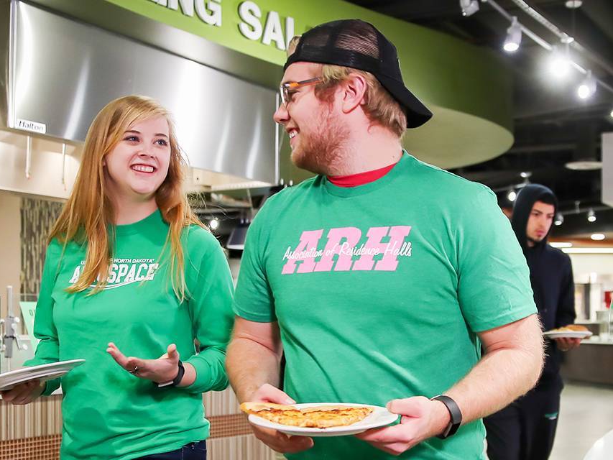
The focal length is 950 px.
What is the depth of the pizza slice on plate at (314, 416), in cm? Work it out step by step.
Edges: (240, 406), (372, 412)
Physical size ≈ 18.6 cm
Apparent size = √((372 − 240)² + (412 − 406)²) = 132 px
Distance = focal length × physical size ÷ apparent size = 950 × 18.6 ÷ 132 = 133.9 cm
